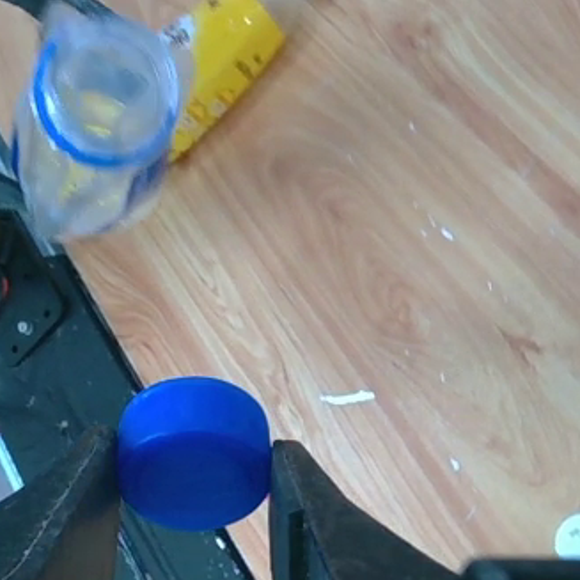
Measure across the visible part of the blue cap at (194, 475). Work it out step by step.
True span ≈ 2.9 cm
Edges: (194, 378), (194, 529)
Span in the image = 529 − 378 = 151 px
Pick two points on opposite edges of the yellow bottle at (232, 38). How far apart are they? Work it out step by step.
True span ≈ 5.6 cm
Edges: (197, 5), (264, 68)
Span in the image = √((264 − 197)² + (68 − 5)²) = 92 px
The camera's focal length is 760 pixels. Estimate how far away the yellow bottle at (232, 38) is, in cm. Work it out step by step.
Distance = focal length × true span ÷ span in the image = 760 × 5.6 ÷ 92 = 46.3 cm
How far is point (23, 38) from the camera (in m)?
0.633
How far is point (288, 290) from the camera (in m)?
0.469
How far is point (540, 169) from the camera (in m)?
0.399
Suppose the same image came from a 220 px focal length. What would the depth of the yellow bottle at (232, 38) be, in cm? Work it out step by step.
Distance = focal length × true span ÷ span in the image = 220 × 5.6 ÷ 92 = 13.4 cm
